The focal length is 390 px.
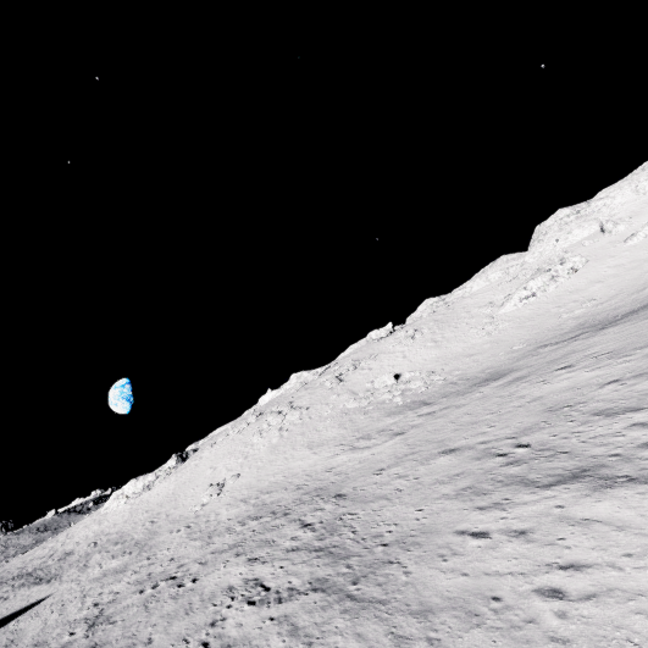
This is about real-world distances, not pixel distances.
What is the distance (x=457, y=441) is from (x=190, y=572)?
1646 centimetres

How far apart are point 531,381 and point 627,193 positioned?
51.6m

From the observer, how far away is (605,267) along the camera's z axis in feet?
152

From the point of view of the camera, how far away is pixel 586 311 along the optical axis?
128 feet

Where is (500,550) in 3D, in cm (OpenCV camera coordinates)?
(534, 695, 1173)

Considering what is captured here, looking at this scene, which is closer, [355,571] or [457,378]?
[355,571]

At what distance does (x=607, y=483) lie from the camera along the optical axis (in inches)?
499

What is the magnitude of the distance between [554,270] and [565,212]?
22.3m

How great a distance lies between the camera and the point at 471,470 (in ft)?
57.1

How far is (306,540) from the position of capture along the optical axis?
58.8ft

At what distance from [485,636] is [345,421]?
98.2 ft

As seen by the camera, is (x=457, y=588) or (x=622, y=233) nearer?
(x=457, y=588)

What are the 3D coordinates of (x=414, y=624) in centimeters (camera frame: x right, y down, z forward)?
(242, 817, 1022)

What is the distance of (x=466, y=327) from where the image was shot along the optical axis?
50.6 metres

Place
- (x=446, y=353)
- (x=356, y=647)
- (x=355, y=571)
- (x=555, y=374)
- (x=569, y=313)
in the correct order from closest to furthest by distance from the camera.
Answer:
1. (x=356, y=647)
2. (x=355, y=571)
3. (x=555, y=374)
4. (x=569, y=313)
5. (x=446, y=353)

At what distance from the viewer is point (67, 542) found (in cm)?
4629

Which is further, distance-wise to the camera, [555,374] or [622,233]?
[622,233]

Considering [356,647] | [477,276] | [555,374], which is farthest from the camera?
[477,276]

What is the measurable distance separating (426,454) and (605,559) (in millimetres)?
12127

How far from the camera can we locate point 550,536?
1145cm

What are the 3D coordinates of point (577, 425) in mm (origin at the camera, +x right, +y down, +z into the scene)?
(10884, 4464, 17134)

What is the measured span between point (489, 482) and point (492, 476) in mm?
459

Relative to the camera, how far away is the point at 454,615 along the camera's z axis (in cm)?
1000
